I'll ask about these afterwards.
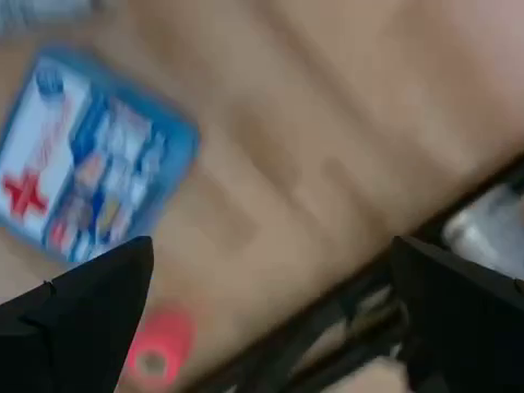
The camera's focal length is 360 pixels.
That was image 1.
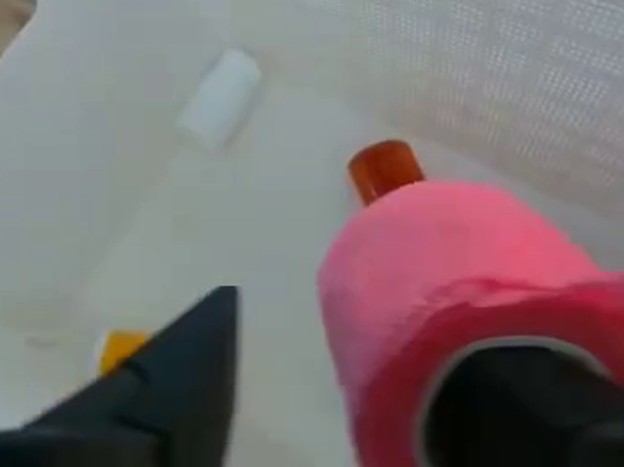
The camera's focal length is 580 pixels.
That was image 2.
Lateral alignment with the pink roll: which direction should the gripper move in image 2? Right
